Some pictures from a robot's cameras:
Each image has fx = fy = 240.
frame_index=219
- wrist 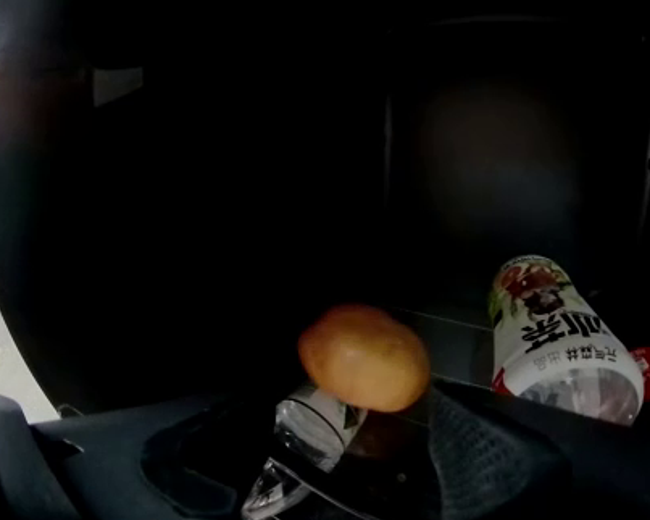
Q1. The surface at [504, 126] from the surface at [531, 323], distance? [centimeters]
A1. 21.9 cm

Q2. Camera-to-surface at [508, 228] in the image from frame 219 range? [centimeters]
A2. 23.8 cm

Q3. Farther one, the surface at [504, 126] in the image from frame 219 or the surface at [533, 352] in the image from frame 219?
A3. The surface at [504, 126] in the image from frame 219

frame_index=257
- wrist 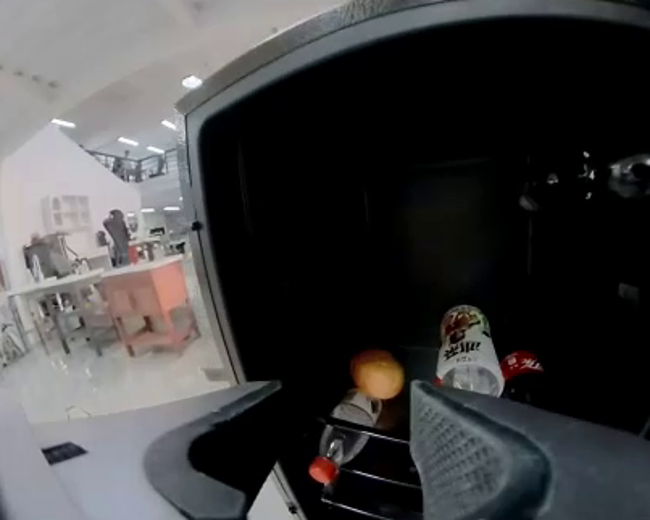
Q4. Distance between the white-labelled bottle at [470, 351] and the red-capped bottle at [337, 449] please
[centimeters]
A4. 23.2 cm

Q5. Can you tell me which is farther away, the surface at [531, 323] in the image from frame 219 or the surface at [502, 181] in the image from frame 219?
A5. The surface at [502, 181] in the image from frame 219

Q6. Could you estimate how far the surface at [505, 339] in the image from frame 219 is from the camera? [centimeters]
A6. 13.0 cm

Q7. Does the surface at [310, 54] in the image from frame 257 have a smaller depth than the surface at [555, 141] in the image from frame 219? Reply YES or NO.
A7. YES

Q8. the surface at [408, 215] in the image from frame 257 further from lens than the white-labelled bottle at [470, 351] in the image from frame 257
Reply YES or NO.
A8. YES

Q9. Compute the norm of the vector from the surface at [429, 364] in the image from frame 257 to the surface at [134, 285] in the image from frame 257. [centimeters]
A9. 221.0 cm

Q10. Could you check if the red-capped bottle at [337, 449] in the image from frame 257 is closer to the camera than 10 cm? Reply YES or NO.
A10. NO

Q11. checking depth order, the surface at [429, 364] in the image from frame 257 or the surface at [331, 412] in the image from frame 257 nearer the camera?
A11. The surface at [331, 412] in the image from frame 257

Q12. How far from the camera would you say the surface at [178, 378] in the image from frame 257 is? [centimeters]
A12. 169.6 cm

